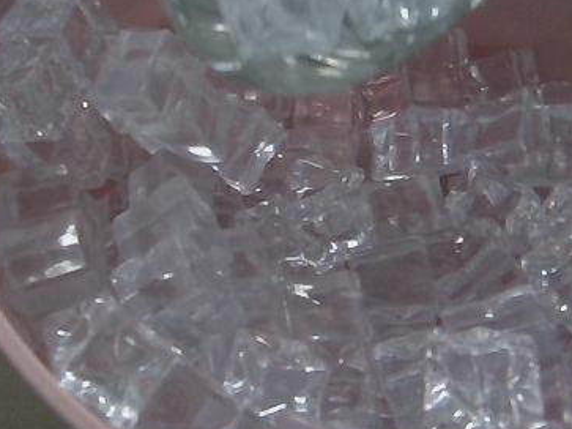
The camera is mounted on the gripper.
Question: Need the closer of the point at <555, 268> and the point at <566, 418> to the camera.
Answer: point at <566, 418>

Question: Looking at this photo, what's the depth of the point at <230, 147>? Give it in m. Round it.
Answer: 0.21

Question: Report the depth value at the point at <345, 139>. Give it in m. Round it.
Answer: 0.23

Question: Where along the depth axis is the point at <71, 128>, counting from the camera? Give it in m. Round it.
Answer: 0.19

Question: Can you tell how far the point at <367, 93> is from the camera? Give it in m. Round it.
Answer: 0.24

Question: What's the z-distance of the point at <278, 57> from the camera? Give it in m. Round it.
Answer: 0.16

Question: Tell me how far it is between the point at <345, 139> and the point at <566, 418>. Give it in m. Round it.
Answer: 0.10

